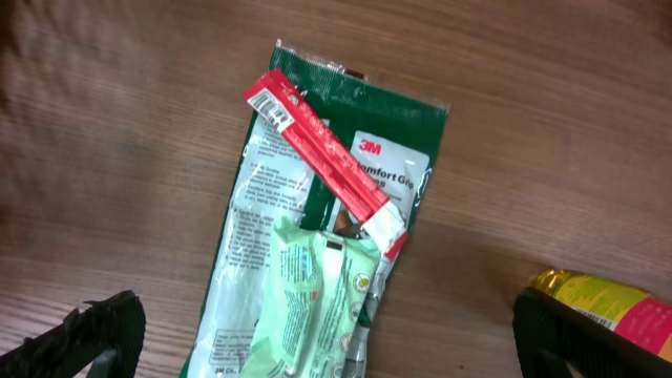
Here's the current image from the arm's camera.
After trading the spots of the small bottle located at (624, 308) and the green packet located at (322, 263), which way would the green packet located at (322, 263) have moved in the picture, right or left?
right

Asked which side of the green packet located at (322, 263) the small bottle located at (624, 308) is on, which answer would be the truth, right or left?
right

